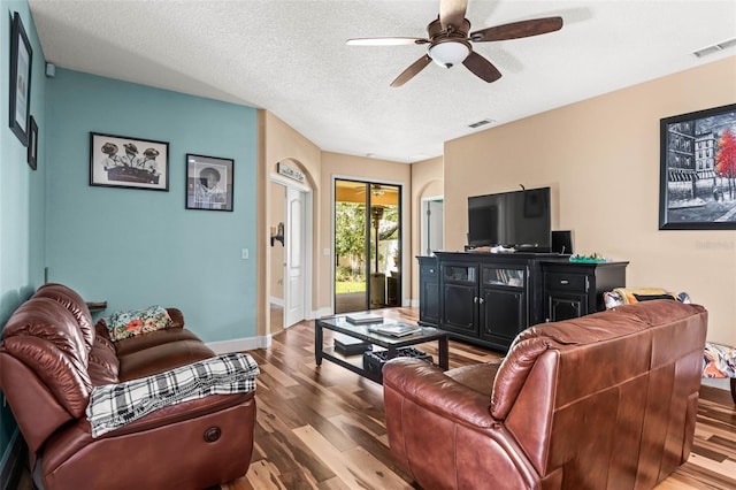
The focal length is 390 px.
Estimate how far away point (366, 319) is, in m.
3.748
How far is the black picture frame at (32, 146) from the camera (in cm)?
277.9
